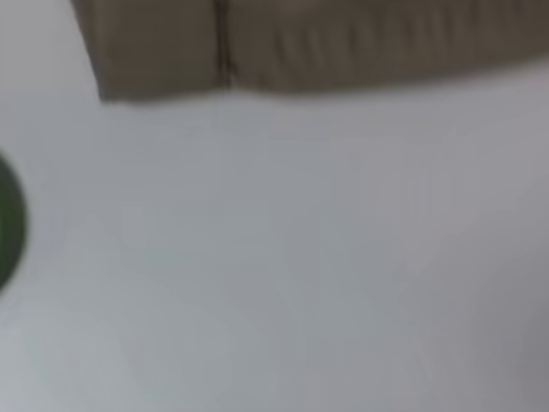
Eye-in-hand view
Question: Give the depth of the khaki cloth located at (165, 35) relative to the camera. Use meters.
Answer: 0.374m

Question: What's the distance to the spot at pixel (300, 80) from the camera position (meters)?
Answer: 0.380m

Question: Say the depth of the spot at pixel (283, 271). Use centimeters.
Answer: 38.2cm

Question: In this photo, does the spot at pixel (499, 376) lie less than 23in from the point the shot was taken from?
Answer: Yep

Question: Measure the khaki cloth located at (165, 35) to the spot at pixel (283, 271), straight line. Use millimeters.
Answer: 84mm

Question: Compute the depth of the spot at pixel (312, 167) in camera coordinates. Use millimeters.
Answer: 384mm

